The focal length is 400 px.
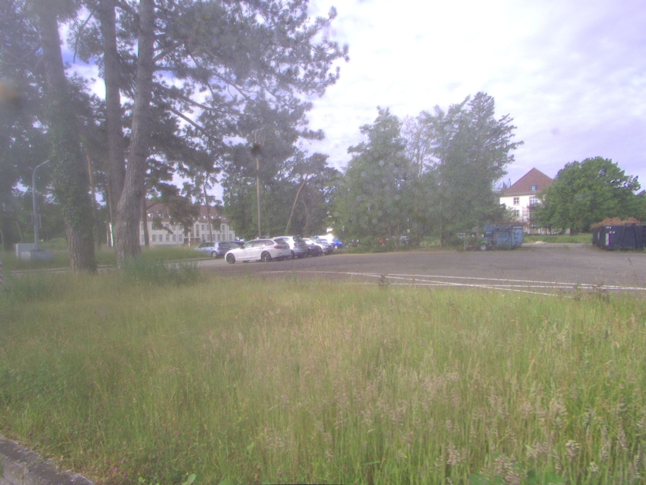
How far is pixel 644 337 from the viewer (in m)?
4.22

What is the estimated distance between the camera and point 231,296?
7.56m

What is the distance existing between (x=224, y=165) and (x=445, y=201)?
48.6ft

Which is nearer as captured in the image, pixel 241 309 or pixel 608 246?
pixel 241 309

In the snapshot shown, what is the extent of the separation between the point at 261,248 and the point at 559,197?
61720 mm

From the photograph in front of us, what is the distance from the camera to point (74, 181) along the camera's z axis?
11576 millimetres

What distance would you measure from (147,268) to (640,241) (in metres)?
28.3

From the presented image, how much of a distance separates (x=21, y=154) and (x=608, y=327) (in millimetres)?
42948

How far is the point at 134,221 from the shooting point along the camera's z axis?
1204 centimetres

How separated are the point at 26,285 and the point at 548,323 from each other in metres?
9.22

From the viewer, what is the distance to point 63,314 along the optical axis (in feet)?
19.2

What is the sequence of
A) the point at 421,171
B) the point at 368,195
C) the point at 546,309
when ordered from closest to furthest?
the point at 546,309
the point at 421,171
the point at 368,195

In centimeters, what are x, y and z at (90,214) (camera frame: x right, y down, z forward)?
(-717, -82, 1187)

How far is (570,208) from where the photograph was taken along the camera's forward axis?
215 feet

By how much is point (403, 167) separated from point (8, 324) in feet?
87.2

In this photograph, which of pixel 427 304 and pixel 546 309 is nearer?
pixel 546 309

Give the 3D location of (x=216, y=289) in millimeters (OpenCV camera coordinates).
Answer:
(-2264, 948, 8273)

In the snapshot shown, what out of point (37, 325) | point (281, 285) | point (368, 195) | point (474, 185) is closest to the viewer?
point (37, 325)

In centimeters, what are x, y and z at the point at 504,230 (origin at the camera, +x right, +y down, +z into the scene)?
(1283, -78, 2878)

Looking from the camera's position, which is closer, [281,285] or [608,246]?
[281,285]

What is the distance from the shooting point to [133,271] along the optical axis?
925cm

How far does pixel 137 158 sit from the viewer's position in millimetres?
12171

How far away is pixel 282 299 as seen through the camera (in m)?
7.06
